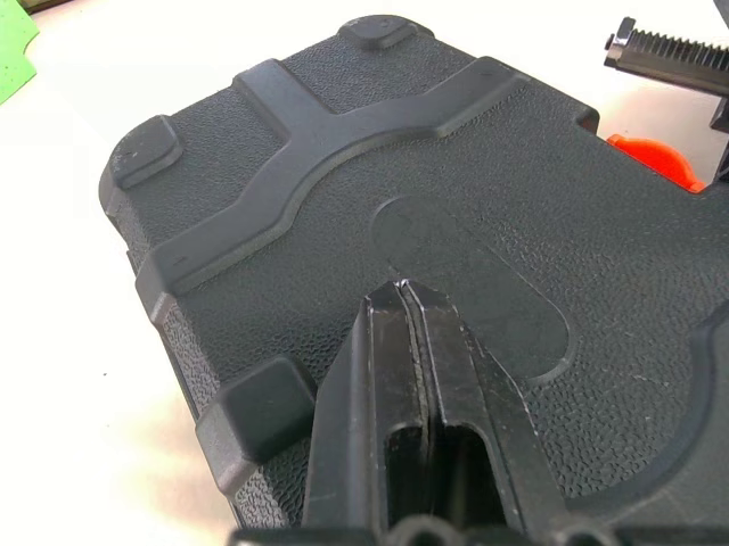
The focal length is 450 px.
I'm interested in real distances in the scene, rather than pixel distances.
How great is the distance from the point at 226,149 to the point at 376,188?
0.05 metres

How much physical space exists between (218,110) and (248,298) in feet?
0.27

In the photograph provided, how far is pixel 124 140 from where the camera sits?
0.15m

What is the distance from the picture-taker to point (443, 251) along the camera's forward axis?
4.59 inches

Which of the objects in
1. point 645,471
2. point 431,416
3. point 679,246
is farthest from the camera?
point 679,246

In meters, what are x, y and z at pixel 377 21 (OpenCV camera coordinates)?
(0.004, -0.095, 0.166)

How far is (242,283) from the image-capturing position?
0.389 ft

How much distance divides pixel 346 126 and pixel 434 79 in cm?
3.6

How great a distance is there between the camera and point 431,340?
2.74 inches

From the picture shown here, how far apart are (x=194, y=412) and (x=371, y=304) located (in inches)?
2.42

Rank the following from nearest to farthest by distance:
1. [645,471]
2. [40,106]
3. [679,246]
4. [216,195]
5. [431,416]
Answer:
[431,416] → [645,471] → [679,246] → [216,195] → [40,106]

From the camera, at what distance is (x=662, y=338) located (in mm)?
98

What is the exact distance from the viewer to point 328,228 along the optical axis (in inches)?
4.90

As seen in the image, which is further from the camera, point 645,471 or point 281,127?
point 281,127

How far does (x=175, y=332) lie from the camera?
0.12 metres

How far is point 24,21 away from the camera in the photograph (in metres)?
0.27

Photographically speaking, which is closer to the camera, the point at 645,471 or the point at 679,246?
the point at 645,471

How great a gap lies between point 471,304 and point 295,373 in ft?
0.14

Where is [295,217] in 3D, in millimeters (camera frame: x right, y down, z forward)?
(-20, -17, 128)

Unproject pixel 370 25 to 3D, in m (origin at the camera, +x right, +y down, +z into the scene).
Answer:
(0.002, -0.093, 0.165)

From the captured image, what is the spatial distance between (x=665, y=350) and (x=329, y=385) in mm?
75

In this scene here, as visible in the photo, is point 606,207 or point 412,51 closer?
point 606,207

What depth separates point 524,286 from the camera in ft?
0.35
